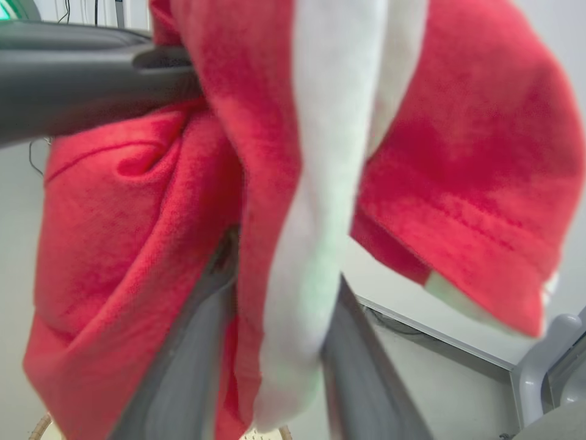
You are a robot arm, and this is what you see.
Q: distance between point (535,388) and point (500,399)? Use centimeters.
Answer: About 8.1 cm apart.
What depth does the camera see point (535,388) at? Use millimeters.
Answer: Somewhere near 588 mm.
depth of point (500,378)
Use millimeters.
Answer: Somewhere near 685 mm.
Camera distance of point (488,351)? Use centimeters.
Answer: Looks like 63.9 cm.
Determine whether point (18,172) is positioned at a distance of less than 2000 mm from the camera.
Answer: Yep
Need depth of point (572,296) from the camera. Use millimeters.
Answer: I'd estimate 529 mm.
